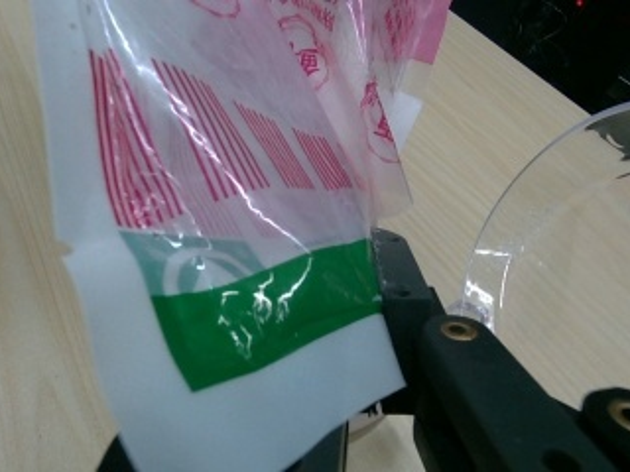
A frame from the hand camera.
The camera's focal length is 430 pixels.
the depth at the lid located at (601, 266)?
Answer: The lid located at (601, 266) sits about 31.0 cm away.
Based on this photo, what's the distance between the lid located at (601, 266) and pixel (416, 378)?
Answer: It's about 30.4 cm.
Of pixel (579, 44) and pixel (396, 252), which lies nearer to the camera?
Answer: Going with pixel (396, 252).
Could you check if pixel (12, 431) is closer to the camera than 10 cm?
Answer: no
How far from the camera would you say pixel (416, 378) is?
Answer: Depth: 7.6 cm.
